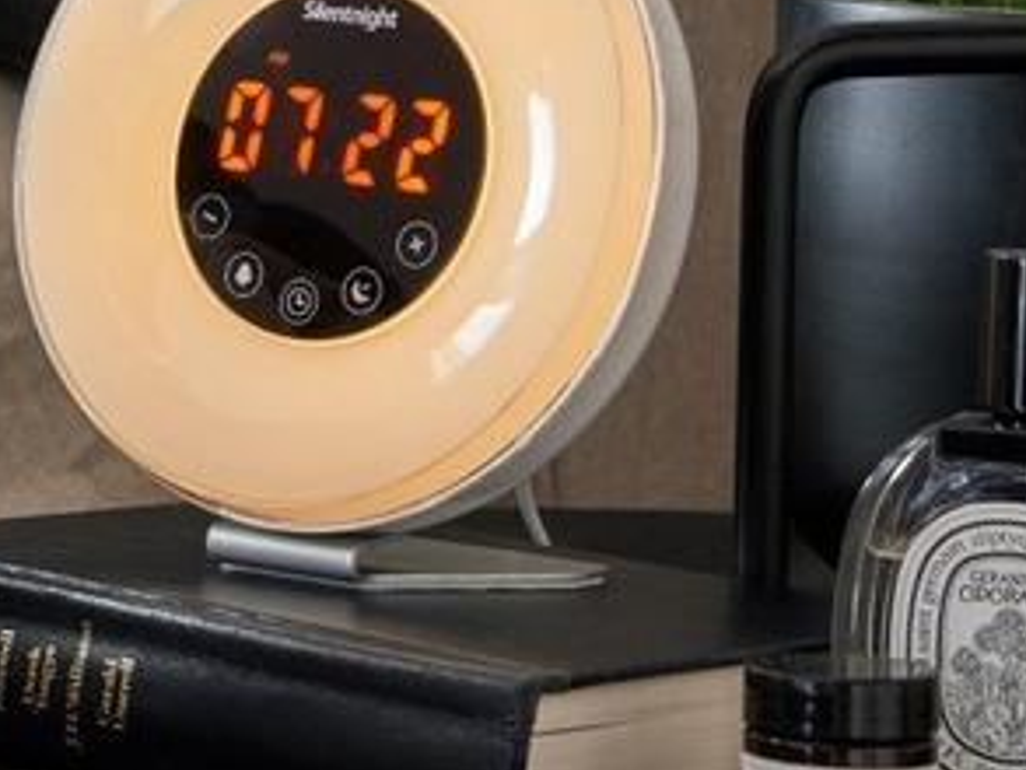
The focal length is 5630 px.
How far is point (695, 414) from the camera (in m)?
1.861
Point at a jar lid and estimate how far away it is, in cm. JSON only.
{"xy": [842, 701], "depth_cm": 116.3}
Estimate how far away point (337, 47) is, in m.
1.320
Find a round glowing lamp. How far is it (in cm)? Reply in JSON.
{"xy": [351, 173], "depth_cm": 131.2}
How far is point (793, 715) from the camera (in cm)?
116.9
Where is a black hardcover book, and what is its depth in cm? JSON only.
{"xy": [309, 684], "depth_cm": 123.3}
